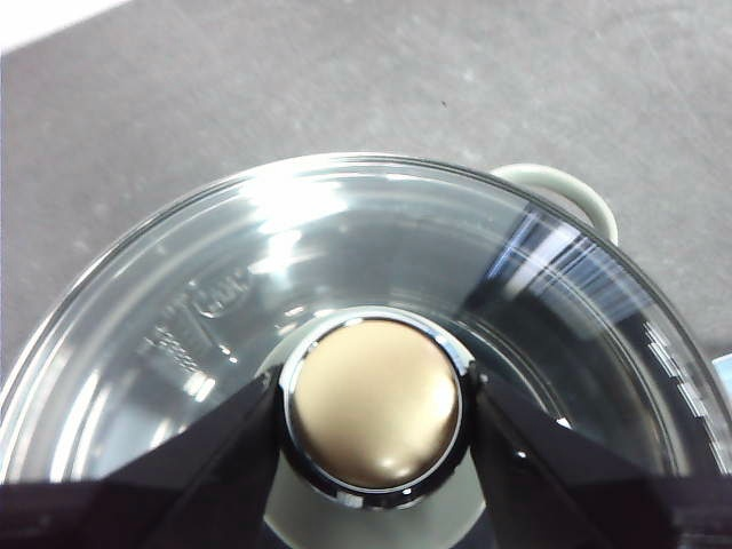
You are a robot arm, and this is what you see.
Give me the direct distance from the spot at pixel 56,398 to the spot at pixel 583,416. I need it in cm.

19.7 centimeters

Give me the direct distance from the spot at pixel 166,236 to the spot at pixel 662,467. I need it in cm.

20.6 centimeters

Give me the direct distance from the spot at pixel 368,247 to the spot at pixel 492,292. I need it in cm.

5.8 centimeters

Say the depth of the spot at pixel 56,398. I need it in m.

0.180 meters

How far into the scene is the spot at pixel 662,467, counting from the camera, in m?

0.184 meters

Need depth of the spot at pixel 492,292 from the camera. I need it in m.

0.230 meters

